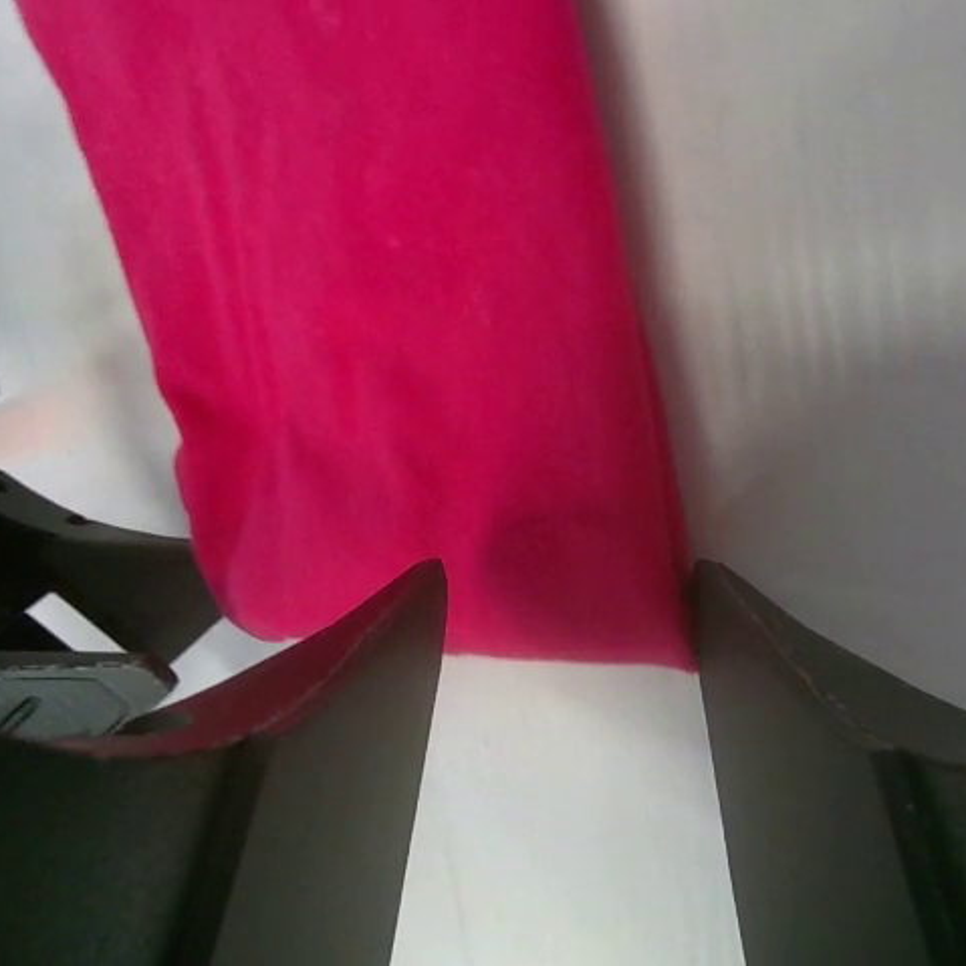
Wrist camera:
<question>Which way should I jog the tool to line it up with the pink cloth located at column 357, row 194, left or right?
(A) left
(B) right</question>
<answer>A</answer>
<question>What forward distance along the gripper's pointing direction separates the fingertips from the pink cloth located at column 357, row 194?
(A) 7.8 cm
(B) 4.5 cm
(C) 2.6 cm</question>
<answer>A</answer>
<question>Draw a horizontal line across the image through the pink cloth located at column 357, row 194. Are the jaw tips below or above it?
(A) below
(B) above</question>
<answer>A</answer>
